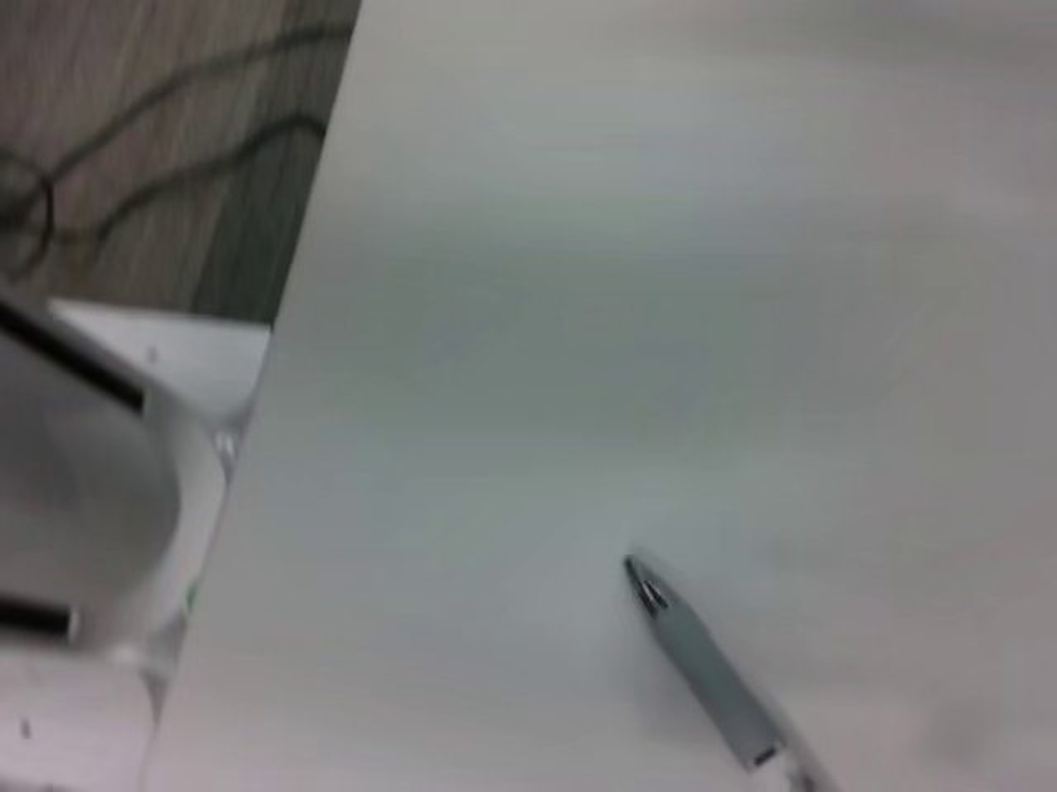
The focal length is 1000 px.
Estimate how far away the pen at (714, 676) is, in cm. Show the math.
Actual size ~ 1.1 cm
Edges: (693, 691), (731, 665)
Size in the image = sqrt((731 - 693)**2 + (691 - 665)**2) = 46 px
Distance from the camera = focal length * actual size / size in the image = 1000 * 1.1 / 46 = 23.9 cm
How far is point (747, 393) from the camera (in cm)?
26.3
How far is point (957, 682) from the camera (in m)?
0.234
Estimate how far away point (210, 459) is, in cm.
71.6
